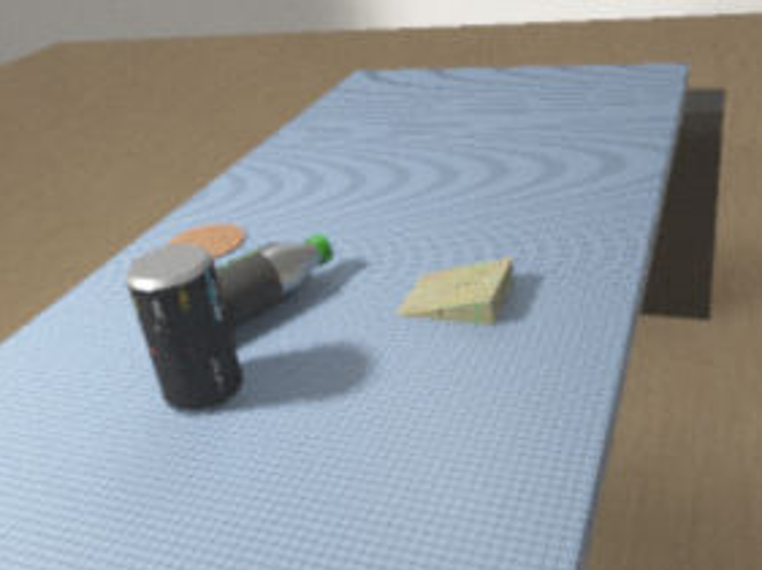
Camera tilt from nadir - 60 degrees
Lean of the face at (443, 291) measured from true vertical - 74 degrees
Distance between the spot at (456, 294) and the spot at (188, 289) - 24.5 cm
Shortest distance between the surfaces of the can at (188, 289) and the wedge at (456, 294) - 14.6 cm
